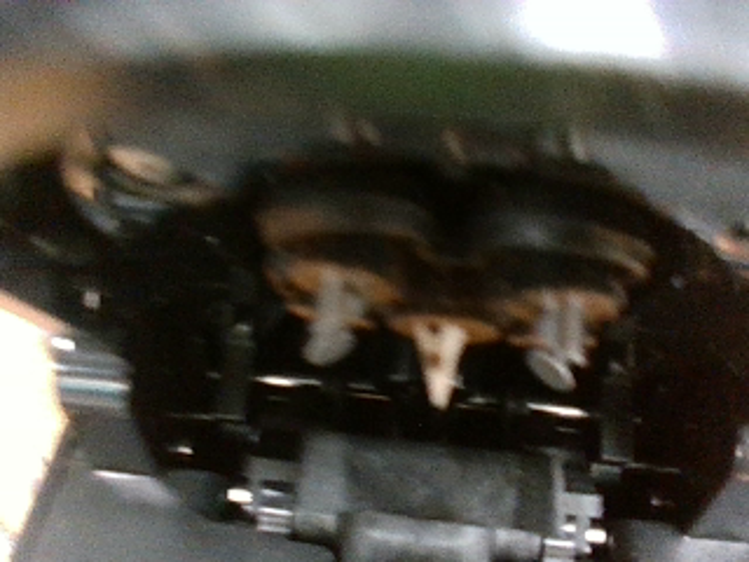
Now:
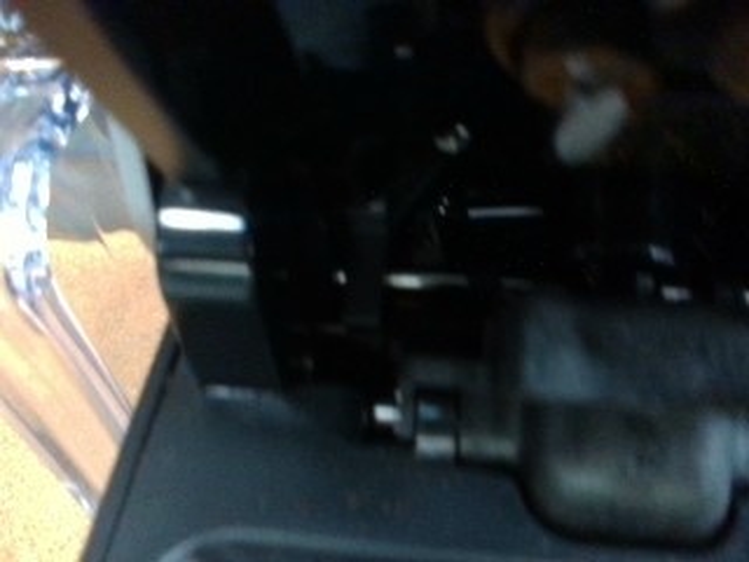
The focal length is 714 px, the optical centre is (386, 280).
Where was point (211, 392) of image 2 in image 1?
[101, 474]
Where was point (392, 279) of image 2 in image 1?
[259, 379]
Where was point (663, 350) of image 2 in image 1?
[399, 475]
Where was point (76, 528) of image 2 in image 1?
out of view
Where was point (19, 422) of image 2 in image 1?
out of view
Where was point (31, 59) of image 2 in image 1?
out of view
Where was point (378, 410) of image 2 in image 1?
[235, 490]
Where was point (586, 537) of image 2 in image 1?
out of view
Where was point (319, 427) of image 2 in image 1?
[185, 504]
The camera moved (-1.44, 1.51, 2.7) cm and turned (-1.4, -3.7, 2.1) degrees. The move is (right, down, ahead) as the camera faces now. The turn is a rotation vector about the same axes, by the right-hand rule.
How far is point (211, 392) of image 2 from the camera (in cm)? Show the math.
Same point in image 1: (101, 474)
Lens distortion: small
Corrected for the turn = (101, 474) rotated by (1.4, 3.7, -2.1) degrees = (161, 460)
Disparity in y = 460 − 392 = 68 px
Pixels from centre = 460 − 280 = 180 px
Depth = (focal length × move down − pixels from centre × move ahead) ÷ disparity = (714 × 1.51 − 180 × 2.7) ÷ 68 = (1078.14 − 486) ÷ 68 = 592.14 ÷ 68 = 8.7 cm
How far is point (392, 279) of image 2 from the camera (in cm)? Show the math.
Same point in image 1: (259, 379)
Lens distortion: small
Corrected for the turn = (259, 379) rotated by (1.4, 3.7, -2.1) degrees = (310, 364)
Disparity in y = 364 − 279 = 85 px
Pixels from centre = 364 − 280 = 84 px
Depth = (focal length × move down − pixels from centre × move ahead) ÷ disparity = (714 × 1.51 − 84 × 2.7) ÷ 85 = (1078.14 − 226.8) ÷ 85 = 851.34 ÷ 85 = 10.0 cm
